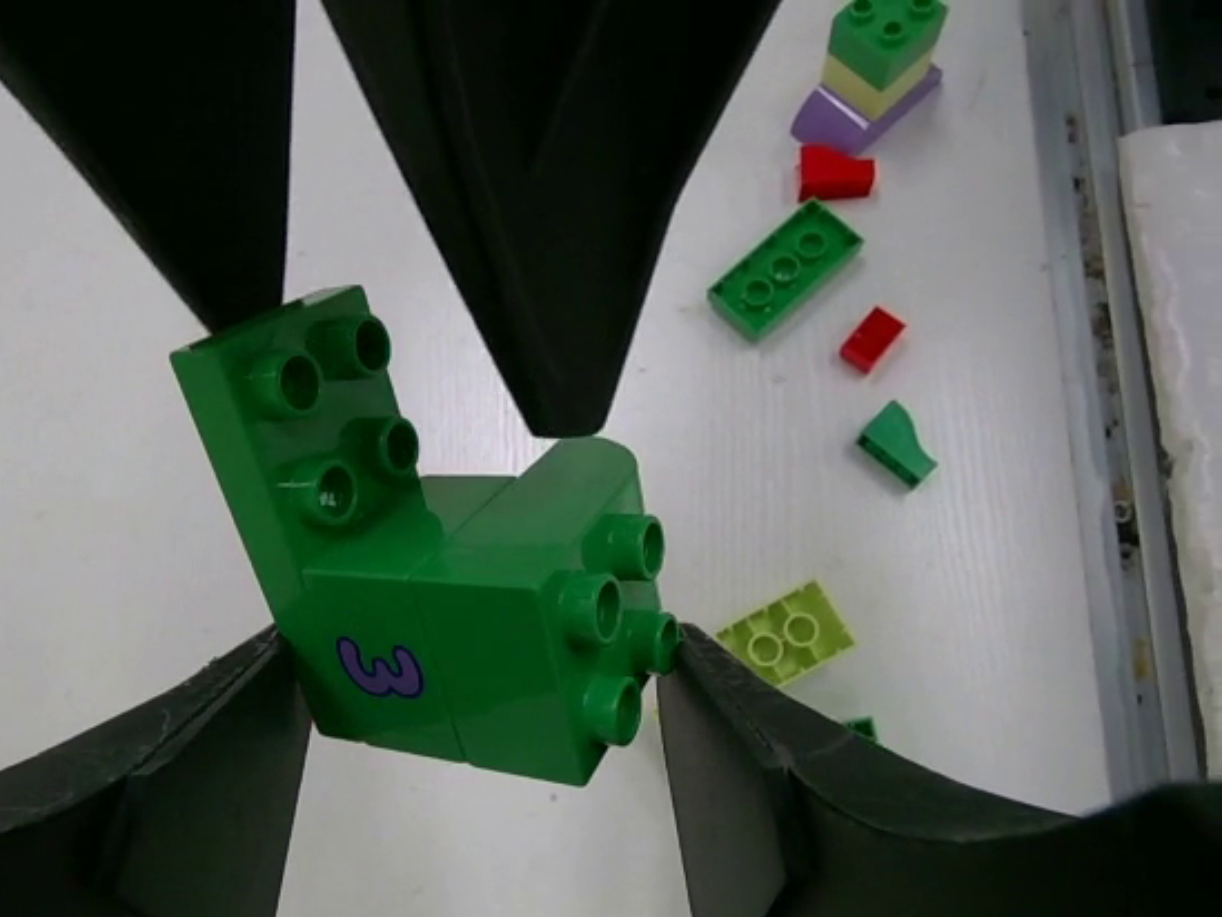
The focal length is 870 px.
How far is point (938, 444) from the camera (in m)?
0.36
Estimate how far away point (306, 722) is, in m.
0.14
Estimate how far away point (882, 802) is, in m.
0.07
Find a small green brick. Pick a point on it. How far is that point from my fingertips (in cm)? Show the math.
Where the fingertips would meet: pixel (481, 641), depth ≈ 14.9 cm
Small green brick: pixel (773, 279), depth ≈ 38.4 cm
Forward = object depth − fingertip depth = 38.4 − 14.9 = 23.5 cm
Right of the fingertips ≈ 12.0 cm
Down from the fingertips ≈ -13.4 cm
Straight-line distance = √(forward² + right² + down²) = √(23.5² + 12.0² + (-13.4)²) = 29.6 cm
